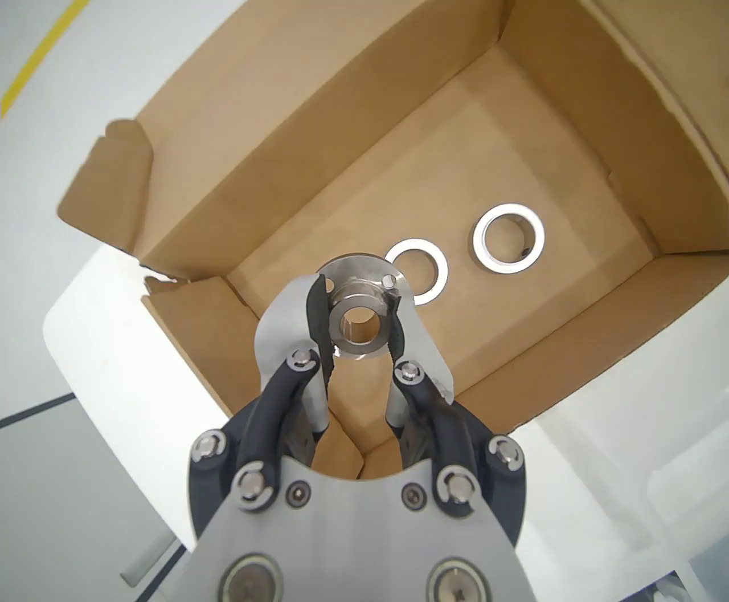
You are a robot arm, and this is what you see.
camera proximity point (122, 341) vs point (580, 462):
Point (580, 462).
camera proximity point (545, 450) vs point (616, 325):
Point (616, 325).
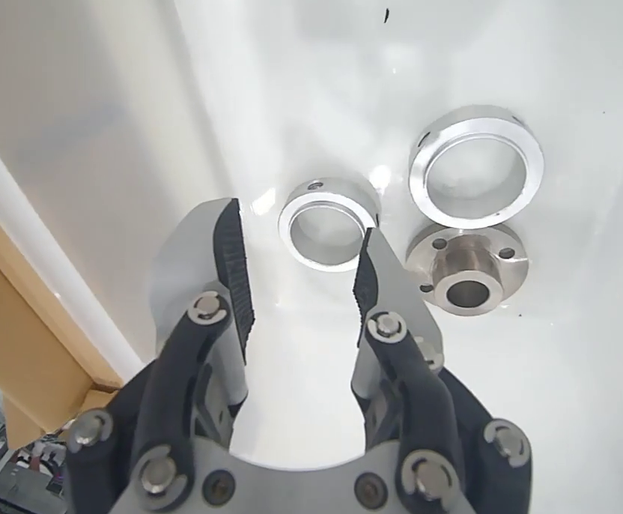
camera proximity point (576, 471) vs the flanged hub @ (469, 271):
The flanged hub @ (469, 271).
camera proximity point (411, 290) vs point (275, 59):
Point (411, 290).
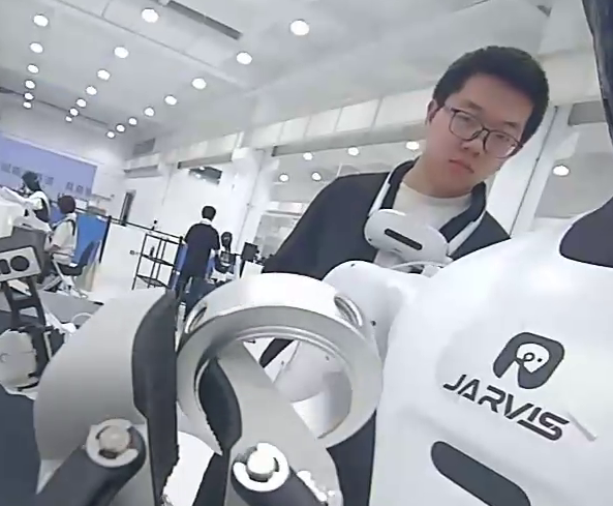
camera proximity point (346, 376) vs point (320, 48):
Point (346, 376).
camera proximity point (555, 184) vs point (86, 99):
Point (555, 184).
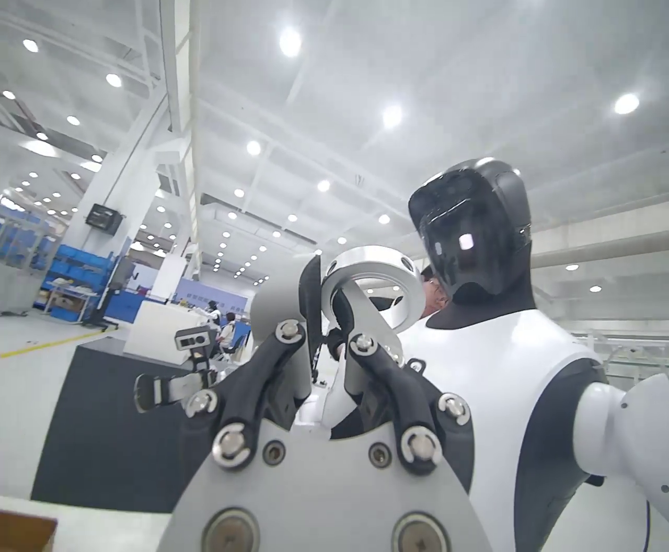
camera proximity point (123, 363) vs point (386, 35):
Point (123, 363).
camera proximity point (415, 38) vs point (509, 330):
Point (509, 330).
